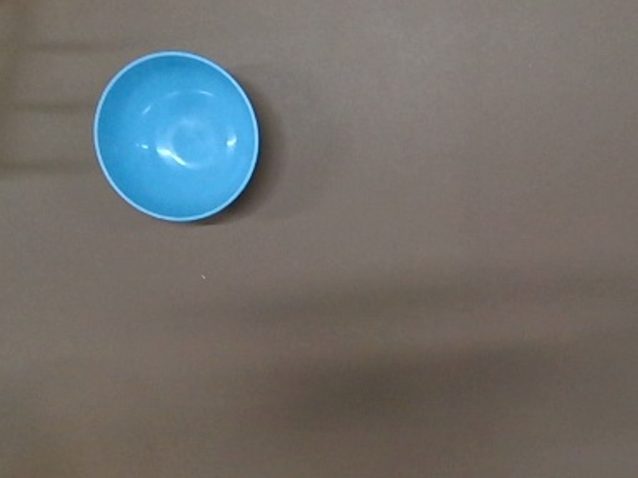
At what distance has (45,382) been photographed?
25.09 inches

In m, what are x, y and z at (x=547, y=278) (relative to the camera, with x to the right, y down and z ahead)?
(0.205, 0.036, 0.564)

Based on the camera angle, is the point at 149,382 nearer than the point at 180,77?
No

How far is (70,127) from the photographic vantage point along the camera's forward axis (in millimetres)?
599

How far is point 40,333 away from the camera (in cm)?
63.1

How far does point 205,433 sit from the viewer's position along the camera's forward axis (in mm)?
625

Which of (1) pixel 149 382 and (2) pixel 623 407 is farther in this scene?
(1) pixel 149 382

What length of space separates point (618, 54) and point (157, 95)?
0.392 meters

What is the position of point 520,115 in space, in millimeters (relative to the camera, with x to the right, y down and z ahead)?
(174, -106, 548)

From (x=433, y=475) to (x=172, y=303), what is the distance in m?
0.296

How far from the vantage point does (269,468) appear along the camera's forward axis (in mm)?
622

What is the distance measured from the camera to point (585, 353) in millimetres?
569

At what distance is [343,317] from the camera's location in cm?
59.2

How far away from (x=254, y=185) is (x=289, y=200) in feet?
0.111

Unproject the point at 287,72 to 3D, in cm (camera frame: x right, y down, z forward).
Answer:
(-2.6, -14.3, 56.8)

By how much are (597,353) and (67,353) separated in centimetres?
49.7

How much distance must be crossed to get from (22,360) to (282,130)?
334 millimetres

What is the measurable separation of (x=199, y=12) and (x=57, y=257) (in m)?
0.257

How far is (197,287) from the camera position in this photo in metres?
0.606

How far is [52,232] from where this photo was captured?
61.5 cm
